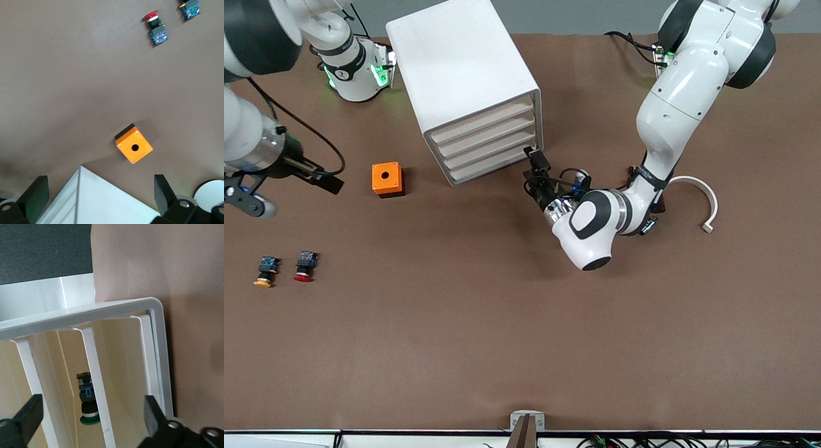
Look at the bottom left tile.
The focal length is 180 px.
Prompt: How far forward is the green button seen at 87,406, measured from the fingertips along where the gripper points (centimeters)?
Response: 12.1

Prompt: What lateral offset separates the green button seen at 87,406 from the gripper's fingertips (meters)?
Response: left: 0.017

